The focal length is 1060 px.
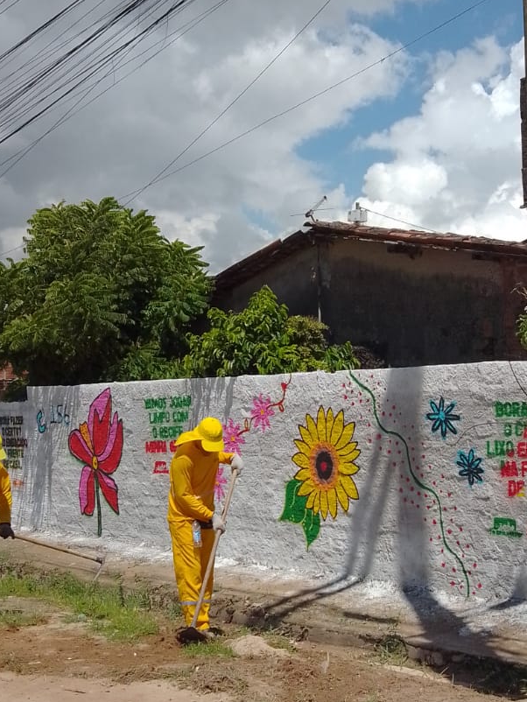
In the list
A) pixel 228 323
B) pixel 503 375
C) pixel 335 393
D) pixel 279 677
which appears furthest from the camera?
pixel 228 323

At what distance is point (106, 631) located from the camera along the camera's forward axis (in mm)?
8896

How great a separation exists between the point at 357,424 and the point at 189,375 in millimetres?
4417

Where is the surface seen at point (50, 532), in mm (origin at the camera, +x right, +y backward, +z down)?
(-2885, -14828, 2478)

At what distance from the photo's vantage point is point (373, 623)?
848cm

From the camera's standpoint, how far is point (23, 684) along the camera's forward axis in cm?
741

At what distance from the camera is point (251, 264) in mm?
15949

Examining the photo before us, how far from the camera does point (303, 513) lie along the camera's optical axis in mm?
10347

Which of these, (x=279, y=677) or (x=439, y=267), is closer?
(x=279, y=677)

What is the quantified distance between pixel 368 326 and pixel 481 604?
6.93 m

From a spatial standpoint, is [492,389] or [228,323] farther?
[228,323]

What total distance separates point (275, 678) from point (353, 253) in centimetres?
891

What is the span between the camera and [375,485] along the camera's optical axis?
31.0 feet

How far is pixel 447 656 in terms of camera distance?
7518 mm

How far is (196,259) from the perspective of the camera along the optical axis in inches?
627

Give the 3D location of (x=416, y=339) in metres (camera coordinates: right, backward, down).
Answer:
(2.11, -14.55, -0.16)

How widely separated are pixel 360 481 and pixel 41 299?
7316 mm

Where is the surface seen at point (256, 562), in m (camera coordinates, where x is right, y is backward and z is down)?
(-0.07, -10.93, 2.17)

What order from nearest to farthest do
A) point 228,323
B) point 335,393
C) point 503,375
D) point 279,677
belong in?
point 279,677, point 503,375, point 335,393, point 228,323

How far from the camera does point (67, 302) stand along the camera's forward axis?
576 inches

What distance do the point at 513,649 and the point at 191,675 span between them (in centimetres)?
222

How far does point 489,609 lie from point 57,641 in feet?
11.3
